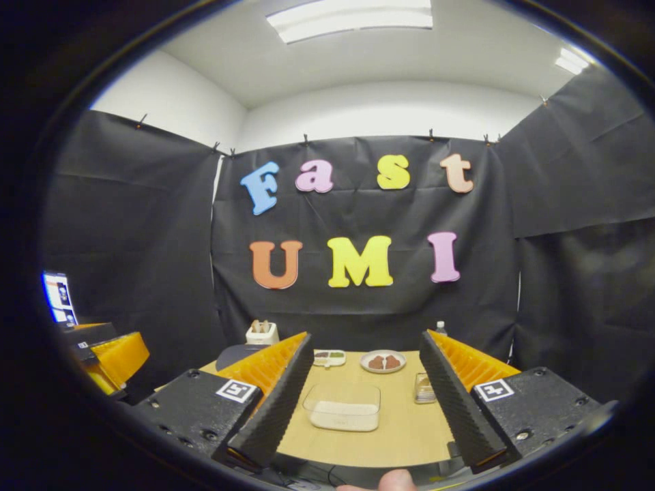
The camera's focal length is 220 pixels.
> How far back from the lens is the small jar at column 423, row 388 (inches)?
19.0
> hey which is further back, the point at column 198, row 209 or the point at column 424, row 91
point at column 424, row 91
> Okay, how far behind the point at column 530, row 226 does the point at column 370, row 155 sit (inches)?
17.4
